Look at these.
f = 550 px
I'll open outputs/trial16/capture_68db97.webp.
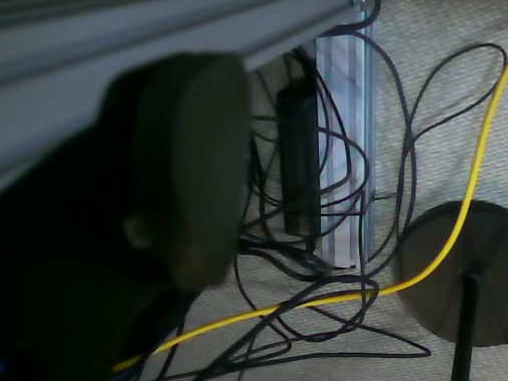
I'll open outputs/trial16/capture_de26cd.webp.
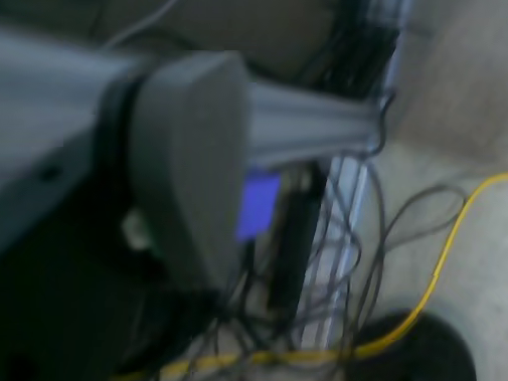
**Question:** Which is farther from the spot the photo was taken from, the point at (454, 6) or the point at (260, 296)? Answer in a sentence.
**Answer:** As for the point at (454, 6) and the point at (260, 296), the farther away is the point at (260, 296).

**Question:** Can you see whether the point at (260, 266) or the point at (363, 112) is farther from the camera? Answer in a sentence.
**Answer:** Given the point at (260, 266) and the point at (363, 112), the farther one from the lens is the point at (260, 266).

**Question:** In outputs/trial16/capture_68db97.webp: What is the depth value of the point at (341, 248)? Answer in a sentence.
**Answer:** The point at (341, 248) is at a depth of 0.772 metres.

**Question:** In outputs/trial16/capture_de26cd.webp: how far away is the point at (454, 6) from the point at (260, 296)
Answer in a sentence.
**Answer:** Measured point to point, the point at (260, 296) and the point at (454, 6) are 0.574 metres apart.

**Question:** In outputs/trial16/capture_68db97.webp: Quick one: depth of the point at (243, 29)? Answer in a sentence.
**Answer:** The depth of the point at (243, 29) is 0.385 metres.

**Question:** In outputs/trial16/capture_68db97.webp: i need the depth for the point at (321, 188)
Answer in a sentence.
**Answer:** From the lens, the point at (321, 188) is about 0.720 metres away.

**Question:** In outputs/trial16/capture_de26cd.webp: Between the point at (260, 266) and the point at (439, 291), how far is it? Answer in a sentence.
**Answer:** The actual distance between the point at (439, 291) and the point at (260, 266) is close to 0.296 metres.

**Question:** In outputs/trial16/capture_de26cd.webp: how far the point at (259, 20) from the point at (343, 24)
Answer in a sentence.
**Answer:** The vector from the point at (259, 20) to the point at (343, 24) has a length of 0.163 metres.

